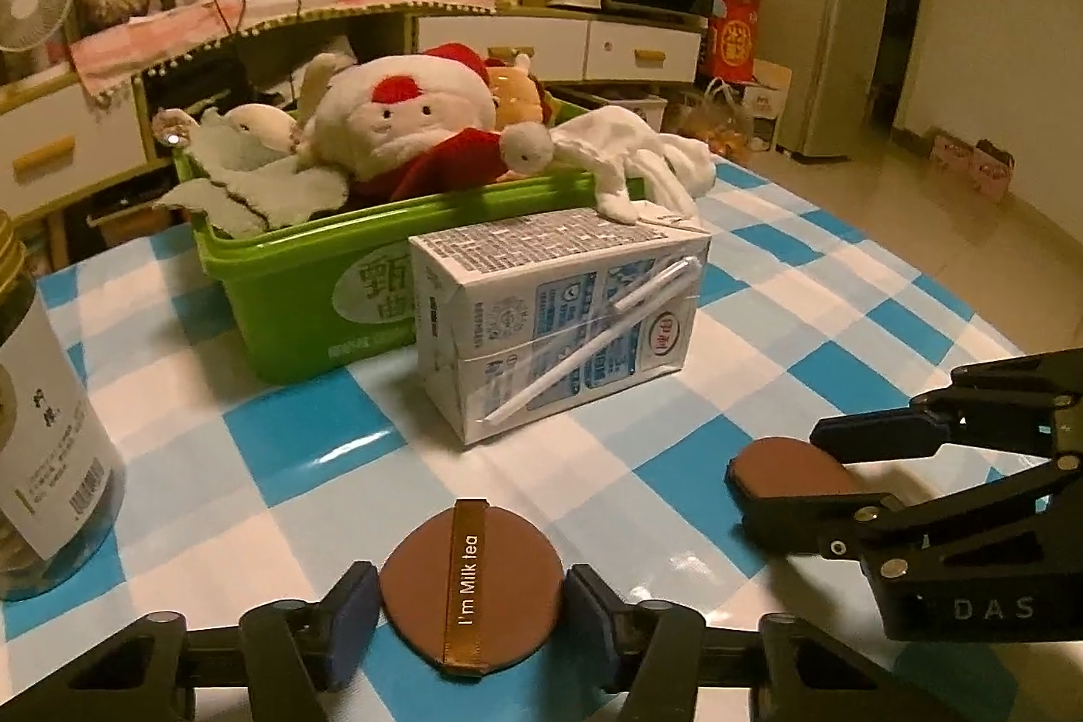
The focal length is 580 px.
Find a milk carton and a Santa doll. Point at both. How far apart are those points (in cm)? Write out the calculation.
Milk carton: at (555, 313), depth: about 18.1 cm
Santa doll: at (400, 119), depth: about 19.5 cm
Difference across the image: about 9.9 cm
Depth difference = 19.5 - 18.1 = 1.4 cm
Distance = sqrt(difference across the image^2 + depth difference^2) = sqrt(9.9^2 + 1.4^2) = 10.0 cm
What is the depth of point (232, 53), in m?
0.78
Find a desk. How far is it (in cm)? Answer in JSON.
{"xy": [826, 297], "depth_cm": 29.3}
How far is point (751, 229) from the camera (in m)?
0.35
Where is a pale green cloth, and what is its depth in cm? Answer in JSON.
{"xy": [261, 181], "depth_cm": 21.0}
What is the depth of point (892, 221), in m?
1.35
